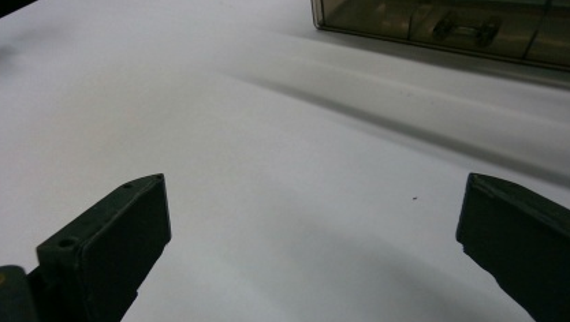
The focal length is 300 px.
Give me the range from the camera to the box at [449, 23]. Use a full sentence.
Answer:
Seen from the camera, the box at [449, 23] lies at a depth of 19.3 centimetres.
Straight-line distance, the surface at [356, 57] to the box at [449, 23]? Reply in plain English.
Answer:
Straight-line distance, the surface at [356, 57] to the box at [449, 23]: 6.3 centimetres.
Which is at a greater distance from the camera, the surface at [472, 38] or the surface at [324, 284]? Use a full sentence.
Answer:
Ranking the surface at [472, 38] and the surface at [324, 284] by depth, the farther comes out as the surface at [472, 38].
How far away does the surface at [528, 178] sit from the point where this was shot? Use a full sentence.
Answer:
From where the picture was taken, the surface at [528, 178] is about 13.9 centimetres away.
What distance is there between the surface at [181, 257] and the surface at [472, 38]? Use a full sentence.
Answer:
The distance separating the surface at [181, 257] and the surface at [472, 38] is roughly 21.9 centimetres.
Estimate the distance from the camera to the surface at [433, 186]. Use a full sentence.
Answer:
The surface at [433, 186] appears at a camera distance of 14.6 centimetres.
